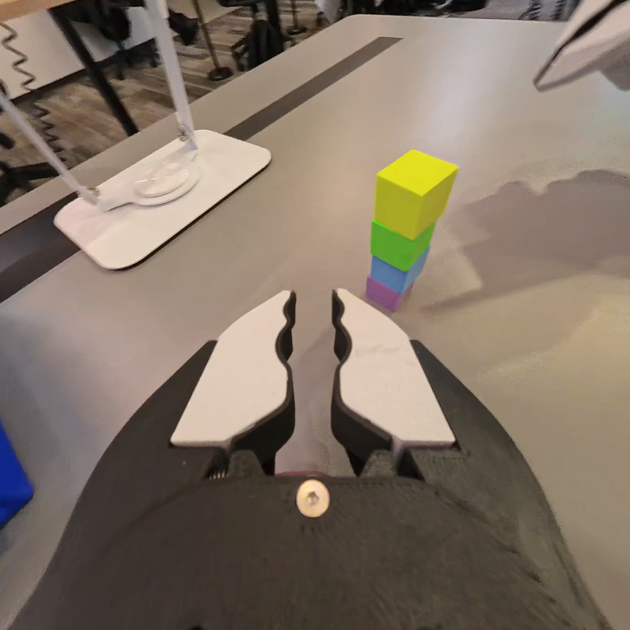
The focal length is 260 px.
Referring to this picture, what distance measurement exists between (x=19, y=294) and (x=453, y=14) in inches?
168.20

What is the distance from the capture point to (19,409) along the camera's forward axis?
0.190 meters

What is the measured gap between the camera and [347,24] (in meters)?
0.560

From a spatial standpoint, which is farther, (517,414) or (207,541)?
(517,414)

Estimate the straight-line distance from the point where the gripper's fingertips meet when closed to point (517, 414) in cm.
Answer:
13.5

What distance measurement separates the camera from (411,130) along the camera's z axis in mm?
319

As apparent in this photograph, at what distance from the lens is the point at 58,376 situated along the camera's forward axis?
0.201 metres

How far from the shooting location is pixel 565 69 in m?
0.186

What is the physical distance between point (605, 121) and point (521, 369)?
325 mm

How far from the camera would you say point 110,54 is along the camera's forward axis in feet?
10.058

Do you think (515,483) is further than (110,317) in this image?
No

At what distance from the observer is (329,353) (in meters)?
0.185

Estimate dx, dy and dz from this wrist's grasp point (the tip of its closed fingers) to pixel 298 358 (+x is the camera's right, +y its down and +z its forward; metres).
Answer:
(-0.012, 0.041, 0.043)

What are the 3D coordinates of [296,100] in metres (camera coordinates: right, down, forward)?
(-0.028, -0.323, 0.399)

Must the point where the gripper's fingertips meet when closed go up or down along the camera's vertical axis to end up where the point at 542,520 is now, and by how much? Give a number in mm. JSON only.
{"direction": "down", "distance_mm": 49}

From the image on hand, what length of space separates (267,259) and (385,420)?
19.7 cm

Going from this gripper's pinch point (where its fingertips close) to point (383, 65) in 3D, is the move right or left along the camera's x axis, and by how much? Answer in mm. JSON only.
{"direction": "right", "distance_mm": 110}

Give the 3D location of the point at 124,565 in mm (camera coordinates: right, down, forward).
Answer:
(-30, 39, 41)

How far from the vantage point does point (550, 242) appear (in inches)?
8.29

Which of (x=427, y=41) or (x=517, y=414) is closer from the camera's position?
(x=517, y=414)

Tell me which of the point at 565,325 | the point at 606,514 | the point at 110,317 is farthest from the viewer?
the point at 110,317

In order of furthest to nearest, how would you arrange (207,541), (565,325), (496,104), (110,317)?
(496,104), (110,317), (565,325), (207,541)

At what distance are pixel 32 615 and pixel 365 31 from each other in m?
0.791

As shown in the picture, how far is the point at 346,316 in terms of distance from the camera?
4.15 inches

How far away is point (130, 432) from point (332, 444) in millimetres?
116

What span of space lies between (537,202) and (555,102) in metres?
0.194

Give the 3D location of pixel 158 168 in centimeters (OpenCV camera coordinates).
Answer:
(-18.8, -17.6, 31.8)
